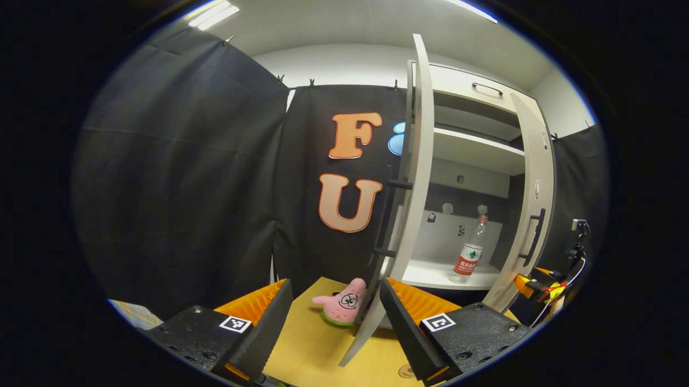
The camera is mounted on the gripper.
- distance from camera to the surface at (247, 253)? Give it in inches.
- 30.2 in
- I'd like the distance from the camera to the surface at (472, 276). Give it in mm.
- 415 mm
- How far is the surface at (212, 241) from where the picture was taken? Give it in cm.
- 57.9 cm
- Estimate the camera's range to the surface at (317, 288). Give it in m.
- 0.789 m
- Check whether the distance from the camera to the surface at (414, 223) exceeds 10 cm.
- yes
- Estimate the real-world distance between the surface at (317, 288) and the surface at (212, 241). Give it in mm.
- 565 mm
